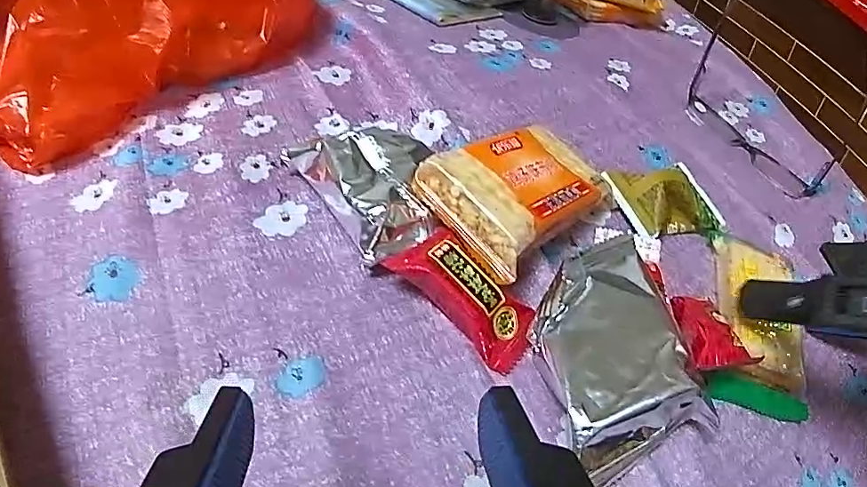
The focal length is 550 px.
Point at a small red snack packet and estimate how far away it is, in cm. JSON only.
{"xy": [440, 268], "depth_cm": 22.0}
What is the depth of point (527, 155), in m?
0.265
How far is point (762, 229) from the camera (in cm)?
28.9
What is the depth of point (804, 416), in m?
0.195
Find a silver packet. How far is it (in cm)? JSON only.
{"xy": [361, 172], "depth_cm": 25.6}
